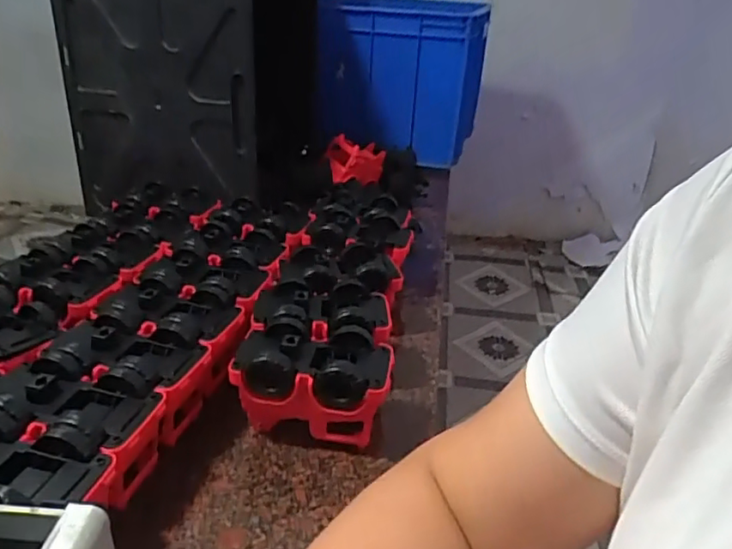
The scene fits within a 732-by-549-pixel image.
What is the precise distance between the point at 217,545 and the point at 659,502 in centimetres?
38.8

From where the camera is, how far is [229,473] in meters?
0.58

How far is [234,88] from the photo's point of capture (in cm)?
103.0

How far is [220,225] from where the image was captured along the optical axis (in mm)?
868

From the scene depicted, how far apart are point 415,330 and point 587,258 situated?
74.21 inches

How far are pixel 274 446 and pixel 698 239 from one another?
1.562ft

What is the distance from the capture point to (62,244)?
0.78 meters

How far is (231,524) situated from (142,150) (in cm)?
72.9

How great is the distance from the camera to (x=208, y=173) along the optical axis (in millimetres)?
1069

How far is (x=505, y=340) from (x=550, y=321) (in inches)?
9.17

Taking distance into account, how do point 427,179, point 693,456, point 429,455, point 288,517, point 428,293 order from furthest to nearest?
point 427,179, point 428,293, point 288,517, point 429,455, point 693,456

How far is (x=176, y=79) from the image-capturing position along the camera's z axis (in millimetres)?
1008

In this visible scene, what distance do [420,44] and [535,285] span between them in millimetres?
1322

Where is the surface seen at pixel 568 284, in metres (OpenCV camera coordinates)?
(0.784, 0.038, 2.377)

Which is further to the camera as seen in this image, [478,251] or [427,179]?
[478,251]

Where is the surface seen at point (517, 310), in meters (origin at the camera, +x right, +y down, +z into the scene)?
(0.559, 0.135, 2.258)

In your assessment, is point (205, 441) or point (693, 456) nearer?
point (693, 456)

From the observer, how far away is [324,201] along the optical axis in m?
0.97

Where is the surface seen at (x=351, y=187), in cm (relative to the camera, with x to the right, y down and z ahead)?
(-2.9, -17.4, 121.2)

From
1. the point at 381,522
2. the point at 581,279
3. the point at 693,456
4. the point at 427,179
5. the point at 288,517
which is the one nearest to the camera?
the point at 693,456

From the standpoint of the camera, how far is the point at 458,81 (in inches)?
54.93

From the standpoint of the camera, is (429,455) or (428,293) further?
(428,293)

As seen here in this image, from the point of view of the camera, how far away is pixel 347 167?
1.18m
